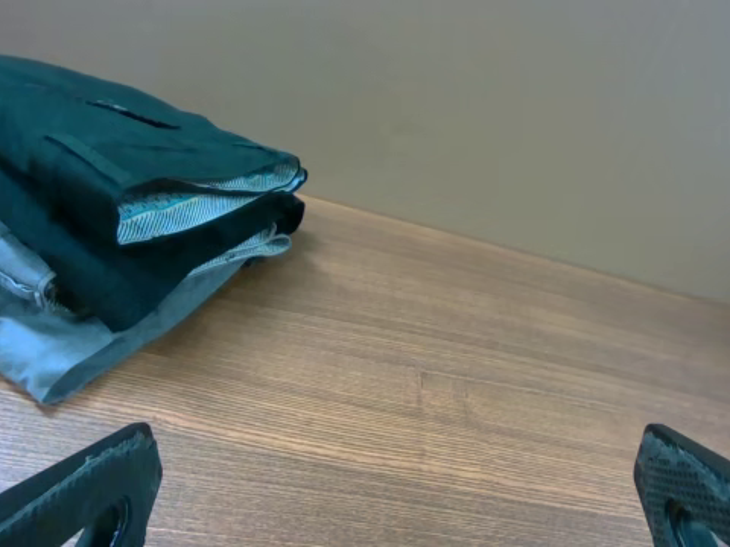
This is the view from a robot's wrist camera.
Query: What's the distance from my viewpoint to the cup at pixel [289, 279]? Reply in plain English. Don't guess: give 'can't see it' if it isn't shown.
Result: can't see it
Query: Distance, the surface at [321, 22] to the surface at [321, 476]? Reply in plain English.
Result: The distance separating the surface at [321, 22] and the surface at [321, 476] is roughly 443 mm.
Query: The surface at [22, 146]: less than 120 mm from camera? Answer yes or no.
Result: no
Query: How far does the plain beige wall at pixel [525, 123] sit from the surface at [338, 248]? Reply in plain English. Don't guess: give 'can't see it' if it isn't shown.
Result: Measured in 3D, the distance from the surface at [338, 248] to the plain beige wall at pixel [525, 123] is 256 mm.
